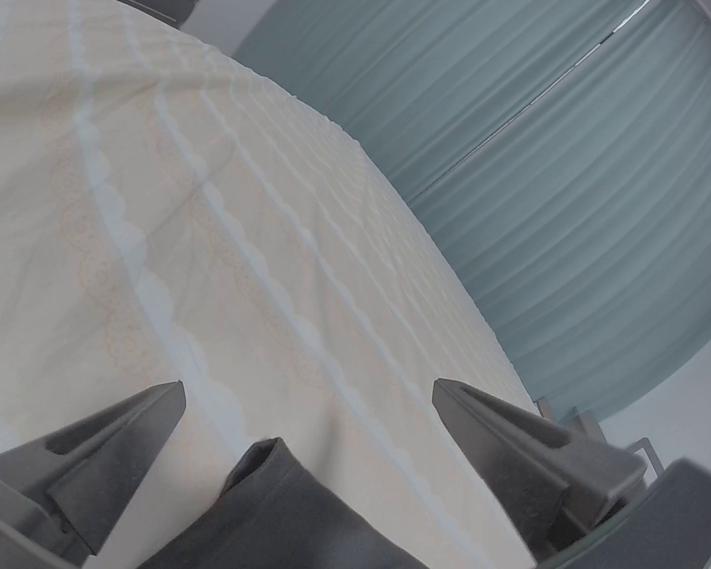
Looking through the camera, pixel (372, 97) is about 49 inches away.
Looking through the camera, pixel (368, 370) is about 8 inches away.
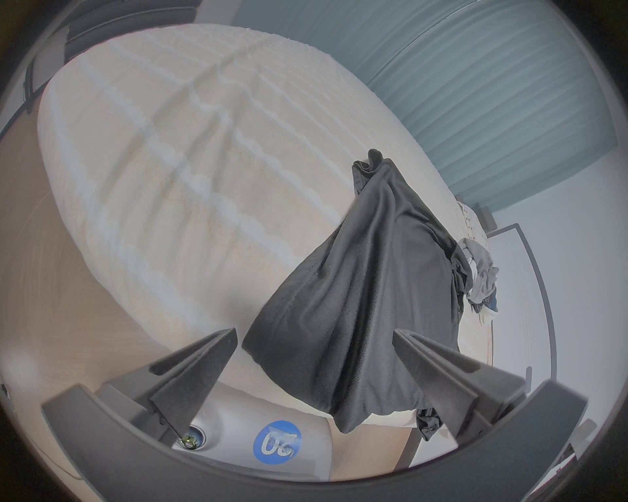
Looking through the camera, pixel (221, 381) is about 4 inches away.
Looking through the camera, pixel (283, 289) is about 5 inches away.
